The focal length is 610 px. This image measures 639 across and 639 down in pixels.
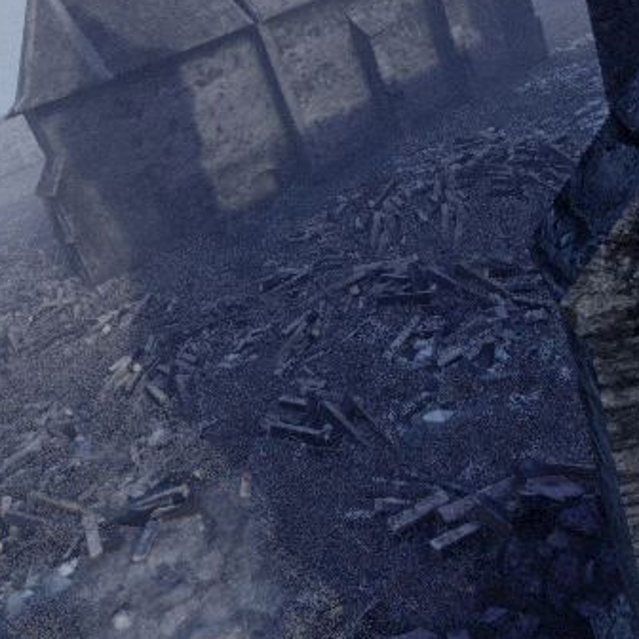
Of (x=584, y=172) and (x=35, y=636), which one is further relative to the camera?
(x=35, y=636)

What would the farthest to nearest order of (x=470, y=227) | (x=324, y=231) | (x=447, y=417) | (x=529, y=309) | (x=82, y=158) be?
(x=82, y=158)
(x=324, y=231)
(x=470, y=227)
(x=529, y=309)
(x=447, y=417)

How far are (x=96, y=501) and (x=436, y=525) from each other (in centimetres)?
619

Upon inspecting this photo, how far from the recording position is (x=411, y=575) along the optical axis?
7.67 meters

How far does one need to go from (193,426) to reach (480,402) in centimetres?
550

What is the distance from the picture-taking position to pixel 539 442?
877 cm

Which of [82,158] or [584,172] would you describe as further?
[82,158]

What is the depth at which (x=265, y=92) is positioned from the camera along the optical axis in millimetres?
23250

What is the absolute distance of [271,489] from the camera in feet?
33.2

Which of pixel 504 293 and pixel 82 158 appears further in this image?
pixel 82 158

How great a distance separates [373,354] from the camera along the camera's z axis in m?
12.4

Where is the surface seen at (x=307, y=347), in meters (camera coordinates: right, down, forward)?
(-0.30, 0.50, 13.38)

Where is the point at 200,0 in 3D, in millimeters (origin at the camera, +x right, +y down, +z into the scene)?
(-4592, -12298, 21573)

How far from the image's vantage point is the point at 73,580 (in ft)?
33.1

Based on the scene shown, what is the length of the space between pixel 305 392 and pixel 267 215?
13.3 meters

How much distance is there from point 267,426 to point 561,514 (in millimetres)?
5669

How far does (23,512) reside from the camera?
37.2 feet

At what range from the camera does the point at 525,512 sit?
762 centimetres

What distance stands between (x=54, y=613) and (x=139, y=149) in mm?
15943

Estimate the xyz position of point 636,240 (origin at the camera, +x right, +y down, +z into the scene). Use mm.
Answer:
(1338, -355, 2655)

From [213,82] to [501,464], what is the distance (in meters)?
18.3

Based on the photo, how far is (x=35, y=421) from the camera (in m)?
15.0

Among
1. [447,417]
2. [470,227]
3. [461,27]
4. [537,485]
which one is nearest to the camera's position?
[537,485]
